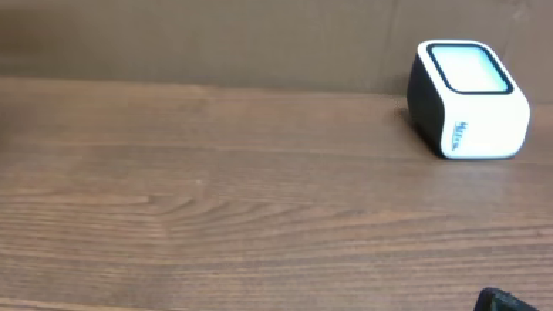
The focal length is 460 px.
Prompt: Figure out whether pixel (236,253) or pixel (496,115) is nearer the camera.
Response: Pixel (236,253).

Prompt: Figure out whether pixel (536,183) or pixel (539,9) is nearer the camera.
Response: Pixel (536,183).

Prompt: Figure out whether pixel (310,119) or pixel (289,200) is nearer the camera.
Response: Pixel (289,200).

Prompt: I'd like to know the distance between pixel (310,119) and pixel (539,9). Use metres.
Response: 0.309 m.

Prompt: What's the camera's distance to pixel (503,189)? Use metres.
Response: 0.459 m.

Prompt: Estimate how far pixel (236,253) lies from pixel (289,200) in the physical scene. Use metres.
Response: 0.083 m.

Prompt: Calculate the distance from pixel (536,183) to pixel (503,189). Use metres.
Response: 0.038 m.

